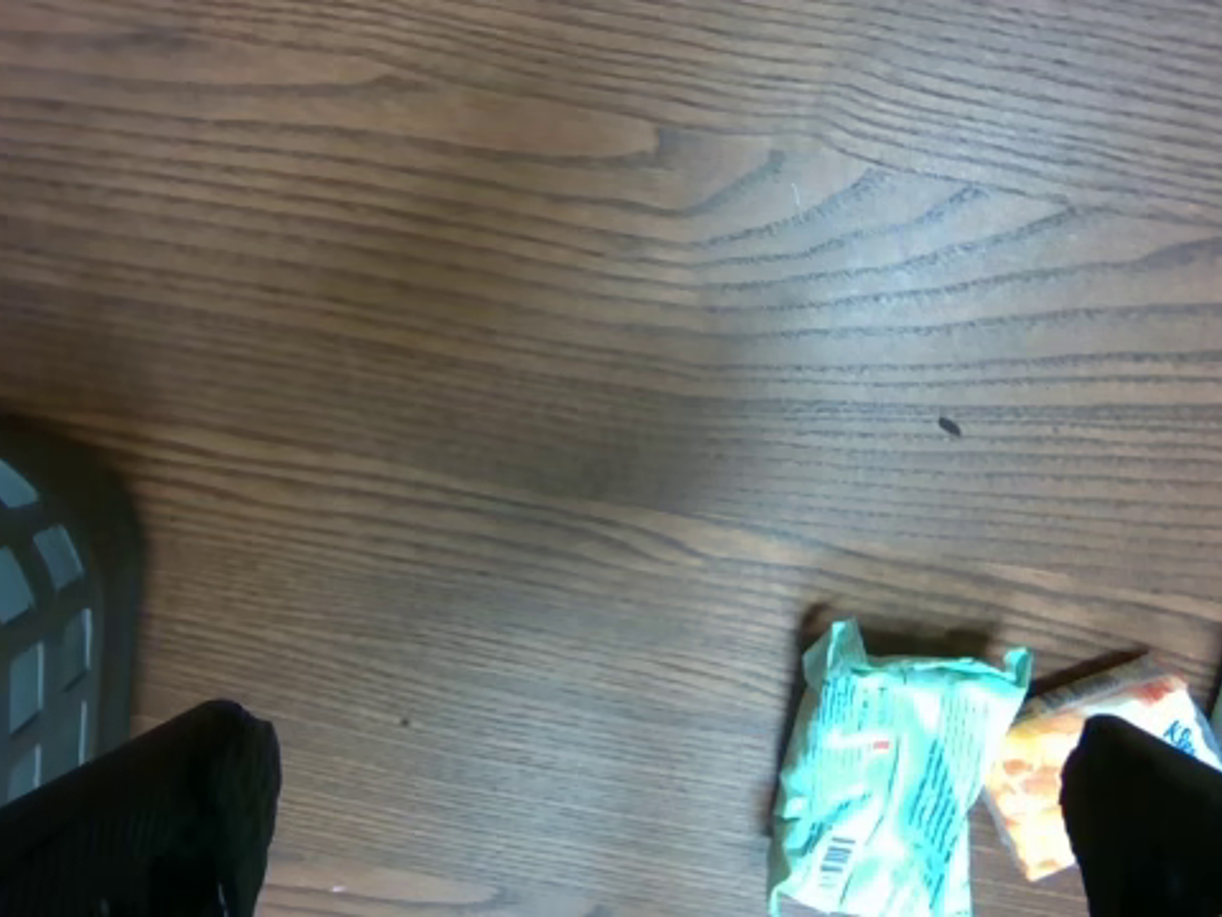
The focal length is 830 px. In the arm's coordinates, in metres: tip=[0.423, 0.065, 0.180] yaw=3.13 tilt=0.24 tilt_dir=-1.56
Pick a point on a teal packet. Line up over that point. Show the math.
Teal packet: at (905, 717)
Going straight down, the gripper lands at: (663, 446)
Offset right in the picture ≈ 0.080 m
Offset up in the picture ≈ -0.084 m
Picture right, in the arm's axes = (cos(yaw), sin(yaw)) = (cos(3.13), sin(3.13)) = (-1.000, 0.012)
Picture up, in the arm's axes = (-sin(yaw), cos(yaw)) = (-0.012, -1.000)
Move = offset right · picture right + offset up · picture up = 0.080 · (-1.000, 0.012) + (-0.084) · (-0.012, -1.000) = (-0.079, 0.085) m
Goal = tip + move = (0.423, 0.065) + (-0.079, 0.085) = (0.344, 0.150) m
Length of the move = √((-0.079)² + 0.085²) = 0.116 m
Lined up to begin with (within 0.02 m)? 0.116 ≥ 0.02, so no
